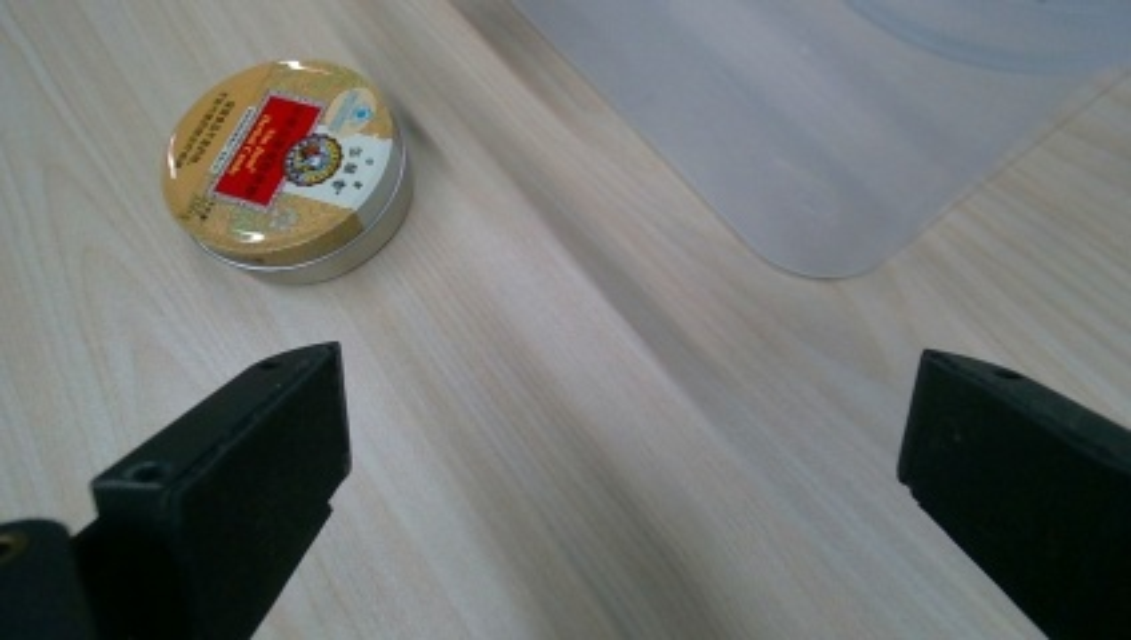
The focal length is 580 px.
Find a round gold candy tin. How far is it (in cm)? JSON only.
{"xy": [289, 180], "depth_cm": 16.9}
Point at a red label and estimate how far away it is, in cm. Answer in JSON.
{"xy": [249, 182], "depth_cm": 16.9}
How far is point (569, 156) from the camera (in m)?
0.196
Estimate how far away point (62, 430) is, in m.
0.169
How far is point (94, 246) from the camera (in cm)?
19.1
